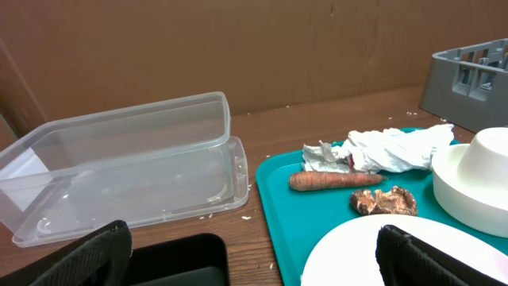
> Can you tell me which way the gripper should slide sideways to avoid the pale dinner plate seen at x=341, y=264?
left
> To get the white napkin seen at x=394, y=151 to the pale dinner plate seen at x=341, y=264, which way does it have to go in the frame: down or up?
down
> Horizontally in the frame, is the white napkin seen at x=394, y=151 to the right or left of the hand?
right
